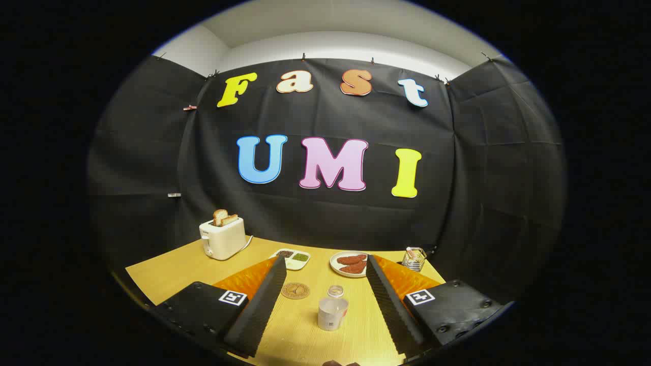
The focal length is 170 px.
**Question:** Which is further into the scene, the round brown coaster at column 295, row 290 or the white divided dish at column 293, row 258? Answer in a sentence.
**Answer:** Between the white divided dish at column 293, row 258 and the round brown coaster at column 295, row 290, the one that lies farther from the camera is the white divided dish.

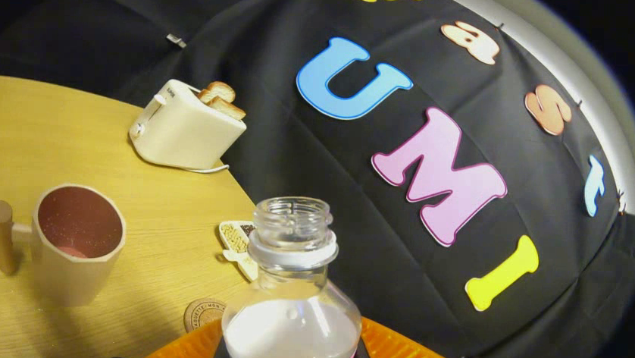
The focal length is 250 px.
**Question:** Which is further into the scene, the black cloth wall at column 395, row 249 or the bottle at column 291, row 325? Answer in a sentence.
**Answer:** Between the bottle at column 291, row 325 and the black cloth wall at column 395, row 249, the one that lies farther from the camera is the black cloth wall.

